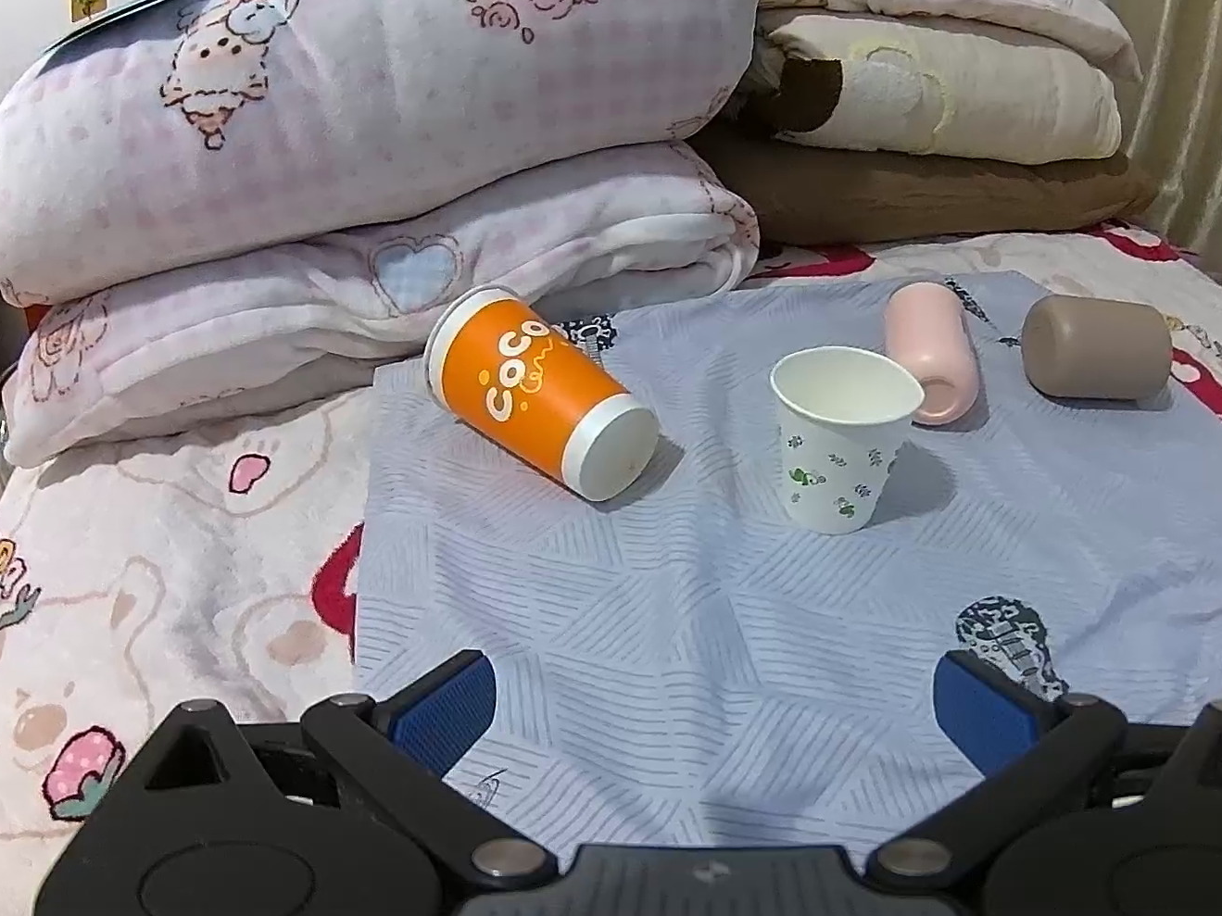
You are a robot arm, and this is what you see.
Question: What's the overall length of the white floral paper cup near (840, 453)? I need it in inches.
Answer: About 3.9 inches.

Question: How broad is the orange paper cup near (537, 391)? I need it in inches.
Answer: About 2.8 inches.

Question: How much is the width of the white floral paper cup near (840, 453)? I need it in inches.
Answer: About 2.5 inches.

